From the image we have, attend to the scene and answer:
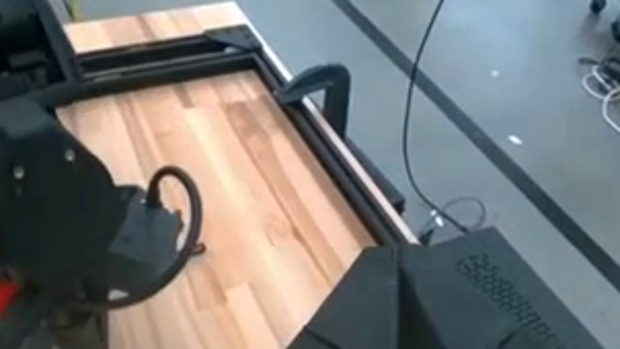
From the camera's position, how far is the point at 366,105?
7.676ft

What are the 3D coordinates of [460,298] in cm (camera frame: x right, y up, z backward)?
(1.9, -1.5, -8.3)

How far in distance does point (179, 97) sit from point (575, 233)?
1468 mm

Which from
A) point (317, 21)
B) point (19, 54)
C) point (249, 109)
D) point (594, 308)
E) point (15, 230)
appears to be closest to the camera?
point (15, 230)

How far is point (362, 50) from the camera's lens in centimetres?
262.3

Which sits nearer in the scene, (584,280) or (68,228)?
(68,228)

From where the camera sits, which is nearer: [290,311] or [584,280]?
[290,311]

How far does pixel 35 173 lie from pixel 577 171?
2068 mm

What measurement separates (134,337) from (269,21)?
233.1 cm

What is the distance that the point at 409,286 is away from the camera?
0.287 ft

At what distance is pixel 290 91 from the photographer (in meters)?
0.788

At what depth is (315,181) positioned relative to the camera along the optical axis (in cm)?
71.2

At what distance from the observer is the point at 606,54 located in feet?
8.930

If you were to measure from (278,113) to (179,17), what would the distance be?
0.827 ft

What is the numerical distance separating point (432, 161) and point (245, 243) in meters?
1.555

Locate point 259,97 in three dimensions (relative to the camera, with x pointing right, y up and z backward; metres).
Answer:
(-0.061, 0.095, -0.819)

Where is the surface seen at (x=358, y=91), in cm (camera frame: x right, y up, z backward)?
(17.7, 30.2, -240.5)

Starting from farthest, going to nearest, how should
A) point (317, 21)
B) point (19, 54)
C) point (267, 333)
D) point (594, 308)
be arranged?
point (317, 21) > point (594, 308) > point (267, 333) > point (19, 54)

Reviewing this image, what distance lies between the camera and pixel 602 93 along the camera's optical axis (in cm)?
248.7

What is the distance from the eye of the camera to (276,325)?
56.9 cm

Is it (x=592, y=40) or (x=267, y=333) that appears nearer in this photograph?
(x=267, y=333)

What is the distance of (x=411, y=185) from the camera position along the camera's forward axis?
2027 millimetres

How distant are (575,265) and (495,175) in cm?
39.7
